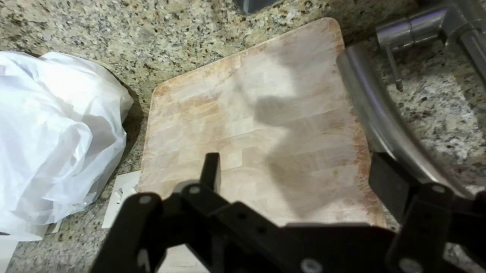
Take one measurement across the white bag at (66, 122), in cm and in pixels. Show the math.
Real span ~ 30.9 cm
Opposite edges: (66, 54), (66, 215)
Apparent span = 215 - 54 = 161 px
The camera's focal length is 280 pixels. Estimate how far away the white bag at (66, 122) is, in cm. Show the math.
Distance from the camera = focal length * real span / apparent span = 280 * 30.9 / 161 = 53.7 cm
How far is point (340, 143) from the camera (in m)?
0.336
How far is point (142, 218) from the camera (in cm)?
9.6
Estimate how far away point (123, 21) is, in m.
0.454
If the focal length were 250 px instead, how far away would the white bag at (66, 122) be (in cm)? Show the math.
Distance from the camera = focal length * real span / apparent span = 250 * 30.9 / 161 = 48.0 cm
